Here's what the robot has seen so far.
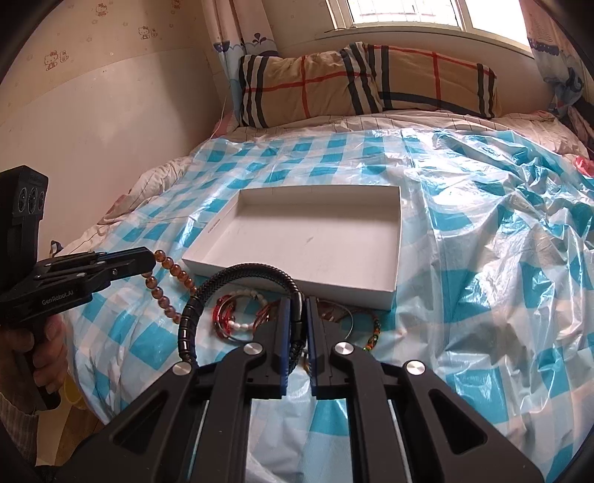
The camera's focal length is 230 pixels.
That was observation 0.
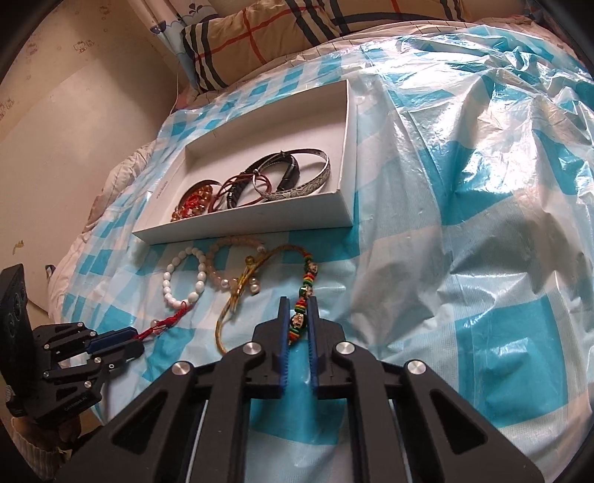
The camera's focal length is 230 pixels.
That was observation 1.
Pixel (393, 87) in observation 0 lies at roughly 69.5cm from the camera.
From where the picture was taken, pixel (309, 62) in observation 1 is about 50.2cm away.
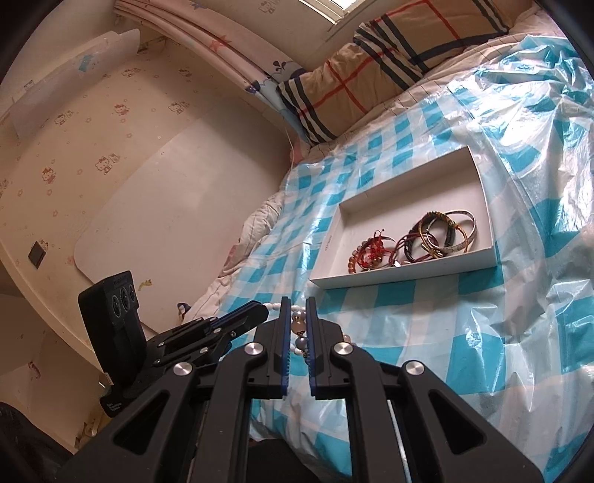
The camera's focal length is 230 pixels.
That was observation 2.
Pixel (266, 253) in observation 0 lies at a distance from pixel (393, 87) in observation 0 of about 87.3cm.
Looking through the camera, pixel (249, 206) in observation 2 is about 111.2cm away.
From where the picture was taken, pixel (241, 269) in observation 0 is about 14.0cm away.
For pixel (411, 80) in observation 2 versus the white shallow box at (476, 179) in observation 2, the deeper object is pixel (411, 80) in observation 2.
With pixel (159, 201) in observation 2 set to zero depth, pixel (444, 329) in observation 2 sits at -67.6cm.
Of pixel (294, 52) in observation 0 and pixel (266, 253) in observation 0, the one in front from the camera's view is pixel (266, 253) in observation 0.
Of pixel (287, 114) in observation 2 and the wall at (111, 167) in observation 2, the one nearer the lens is the wall at (111, 167) in observation 2.
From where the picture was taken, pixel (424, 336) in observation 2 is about 19.4cm away.
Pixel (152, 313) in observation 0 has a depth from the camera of 25.1cm.
